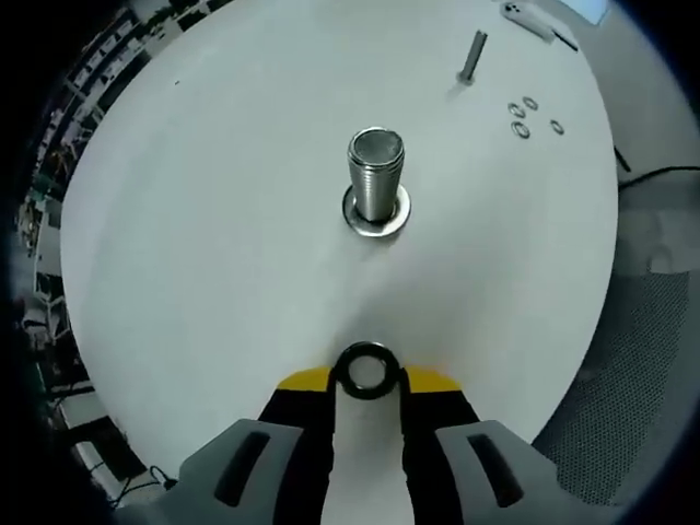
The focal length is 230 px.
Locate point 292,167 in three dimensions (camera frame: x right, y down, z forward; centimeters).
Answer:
(-4.9, -6.8, 14.3)

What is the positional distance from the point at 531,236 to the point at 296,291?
0.528 feet

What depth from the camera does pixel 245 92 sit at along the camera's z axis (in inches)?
6.23

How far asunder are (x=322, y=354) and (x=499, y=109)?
0.243m

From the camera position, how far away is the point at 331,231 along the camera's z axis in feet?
0.448

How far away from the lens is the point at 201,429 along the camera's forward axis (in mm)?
122

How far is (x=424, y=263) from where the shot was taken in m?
0.132

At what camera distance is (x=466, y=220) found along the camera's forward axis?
0.135 metres

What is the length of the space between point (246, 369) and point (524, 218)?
0.216 meters

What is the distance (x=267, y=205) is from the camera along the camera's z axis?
0.140m

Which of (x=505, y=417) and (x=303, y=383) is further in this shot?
(x=505, y=417)

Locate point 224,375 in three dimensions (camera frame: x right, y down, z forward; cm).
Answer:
(-9.8, 7.6, 12.7)

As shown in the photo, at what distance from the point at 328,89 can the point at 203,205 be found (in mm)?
139

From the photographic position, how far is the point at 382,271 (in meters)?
0.132

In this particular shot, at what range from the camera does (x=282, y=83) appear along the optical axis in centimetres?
15.7

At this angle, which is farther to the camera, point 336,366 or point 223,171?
point 223,171

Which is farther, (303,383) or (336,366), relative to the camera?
(336,366)

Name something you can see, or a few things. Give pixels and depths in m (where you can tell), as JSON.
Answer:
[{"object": "threaded stud", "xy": [374, 181], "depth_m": 0.082}, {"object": "washer", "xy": [365, 373], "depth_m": 0.126}, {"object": "white table", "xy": [197, 220], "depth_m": 0.142}, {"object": "slim bolt", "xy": [473, 58]}]
